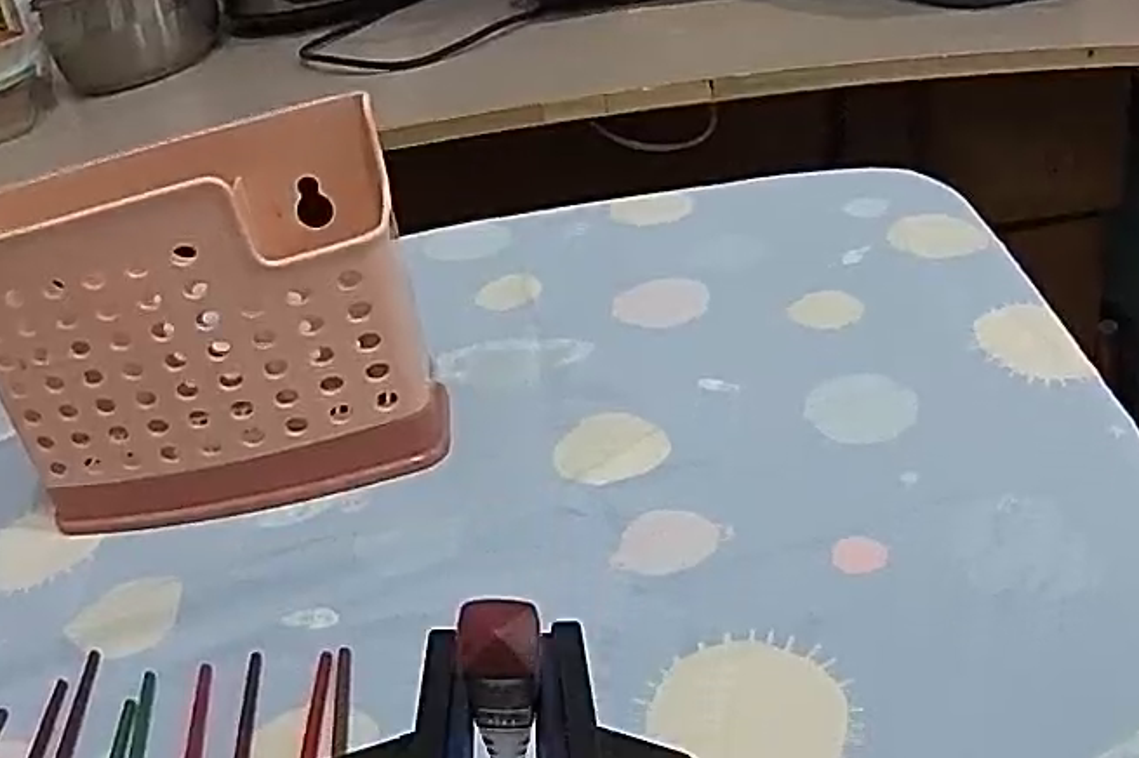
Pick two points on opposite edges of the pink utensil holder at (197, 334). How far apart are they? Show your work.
Physical span ≈ 16.2 cm
Edges: (141, 150), (236, 512)
Span in pixels = √((236 − 141)² + (512 − 150)²) = 374 px
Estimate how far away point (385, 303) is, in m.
0.421
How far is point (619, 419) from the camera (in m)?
0.453
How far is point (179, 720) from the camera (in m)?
0.359
